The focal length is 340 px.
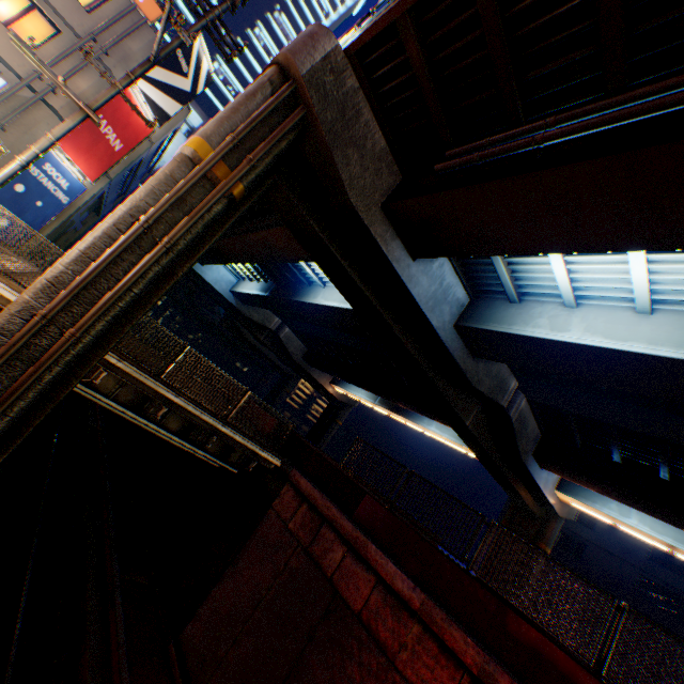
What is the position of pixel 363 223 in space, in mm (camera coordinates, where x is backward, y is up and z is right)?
(-9773, 3375, 626)

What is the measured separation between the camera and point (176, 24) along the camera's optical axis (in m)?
6.66

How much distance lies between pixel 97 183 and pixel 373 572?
2106cm

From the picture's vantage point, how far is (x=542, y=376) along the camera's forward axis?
1533 cm

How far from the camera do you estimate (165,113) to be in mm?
18203

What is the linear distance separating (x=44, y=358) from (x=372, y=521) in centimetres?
855

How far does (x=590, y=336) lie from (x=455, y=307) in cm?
438

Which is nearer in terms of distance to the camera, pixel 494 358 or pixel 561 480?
pixel 494 358

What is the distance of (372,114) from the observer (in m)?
9.27

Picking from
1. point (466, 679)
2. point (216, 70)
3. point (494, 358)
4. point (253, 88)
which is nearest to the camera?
point (466, 679)

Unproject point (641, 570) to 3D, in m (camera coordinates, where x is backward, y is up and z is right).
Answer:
(-28.45, -18.98, 24.94)

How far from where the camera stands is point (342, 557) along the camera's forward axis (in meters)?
9.22

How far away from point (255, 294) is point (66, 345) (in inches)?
883

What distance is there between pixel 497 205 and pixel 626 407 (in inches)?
504

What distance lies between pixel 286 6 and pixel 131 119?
44230mm

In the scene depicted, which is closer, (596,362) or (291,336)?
(596,362)

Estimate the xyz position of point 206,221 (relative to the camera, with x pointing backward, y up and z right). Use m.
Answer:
(-7.91, 2.78, -3.13)

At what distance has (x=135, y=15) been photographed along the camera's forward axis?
50.3 feet

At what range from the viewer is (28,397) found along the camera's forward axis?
659 cm

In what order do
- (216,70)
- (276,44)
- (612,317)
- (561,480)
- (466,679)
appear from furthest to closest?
(276,44)
(216,70)
(561,480)
(612,317)
(466,679)

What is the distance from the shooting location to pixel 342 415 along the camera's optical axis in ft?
150

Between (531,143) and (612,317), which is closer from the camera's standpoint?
(531,143)

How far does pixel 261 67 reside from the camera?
4500 cm
